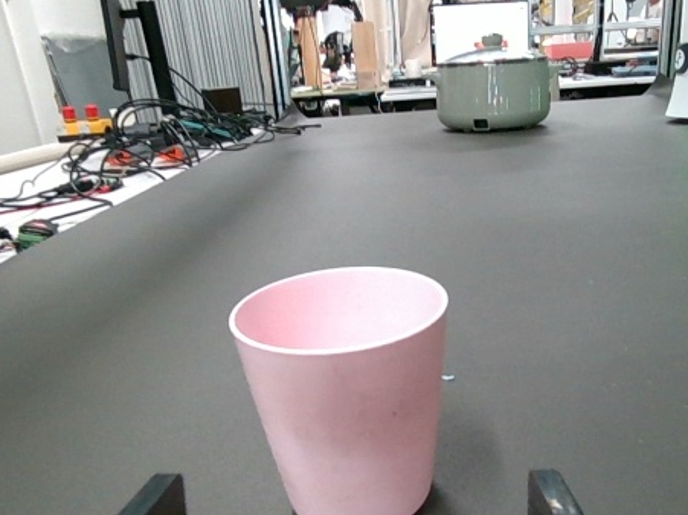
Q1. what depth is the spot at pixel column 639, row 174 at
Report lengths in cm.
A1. 72.8 cm

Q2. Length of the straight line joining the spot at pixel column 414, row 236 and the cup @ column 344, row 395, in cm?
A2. 39.2 cm

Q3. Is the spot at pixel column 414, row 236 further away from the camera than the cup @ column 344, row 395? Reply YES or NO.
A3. YES

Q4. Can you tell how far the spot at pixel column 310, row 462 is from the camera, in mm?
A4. 197 mm

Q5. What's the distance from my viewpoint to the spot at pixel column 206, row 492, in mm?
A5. 245 mm

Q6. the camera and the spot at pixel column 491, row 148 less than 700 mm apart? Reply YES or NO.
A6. NO

